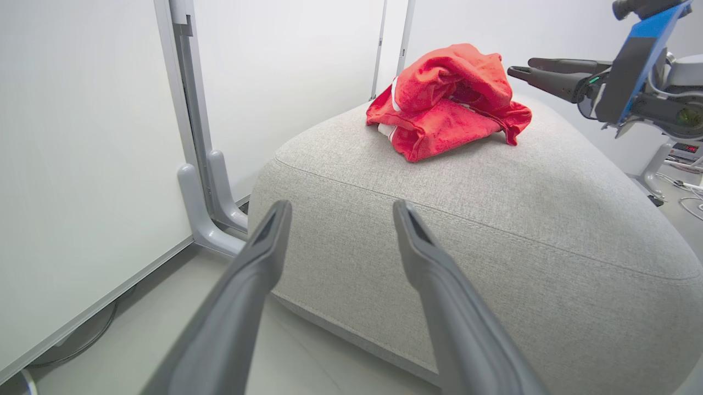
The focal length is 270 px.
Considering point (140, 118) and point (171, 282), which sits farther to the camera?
point (171, 282)

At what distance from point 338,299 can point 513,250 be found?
0.227 metres

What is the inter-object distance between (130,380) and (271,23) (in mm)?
764

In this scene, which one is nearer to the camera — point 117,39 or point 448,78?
point 448,78

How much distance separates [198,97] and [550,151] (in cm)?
61.6

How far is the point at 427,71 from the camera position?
11.81 inches

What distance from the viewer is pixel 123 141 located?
41.3 centimetres

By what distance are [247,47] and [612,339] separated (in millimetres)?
751

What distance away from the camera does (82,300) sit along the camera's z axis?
40.9 centimetres

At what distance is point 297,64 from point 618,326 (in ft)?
2.769

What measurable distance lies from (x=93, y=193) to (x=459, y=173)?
0.525 m

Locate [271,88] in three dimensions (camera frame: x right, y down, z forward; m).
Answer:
(-0.208, -0.269, 0.712)

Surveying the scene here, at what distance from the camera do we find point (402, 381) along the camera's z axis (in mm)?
436

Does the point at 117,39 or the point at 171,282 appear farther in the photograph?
the point at 171,282

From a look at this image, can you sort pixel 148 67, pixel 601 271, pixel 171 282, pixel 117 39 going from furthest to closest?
pixel 171 282 → pixel 148 67 → pixel 117 39 → pixel 601 271

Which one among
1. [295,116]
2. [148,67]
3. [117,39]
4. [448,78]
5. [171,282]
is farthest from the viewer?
[295,116]

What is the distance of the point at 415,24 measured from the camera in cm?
119.8

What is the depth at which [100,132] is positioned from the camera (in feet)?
1.249

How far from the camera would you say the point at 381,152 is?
14.07 inches

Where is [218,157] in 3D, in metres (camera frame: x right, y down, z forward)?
(-0.296, -0.073, 0.605)

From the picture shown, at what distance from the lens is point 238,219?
66.4 centimetres

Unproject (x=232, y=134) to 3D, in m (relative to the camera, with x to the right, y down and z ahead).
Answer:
(-0.276, -0.131, 0.632)

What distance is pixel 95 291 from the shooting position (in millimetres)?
426
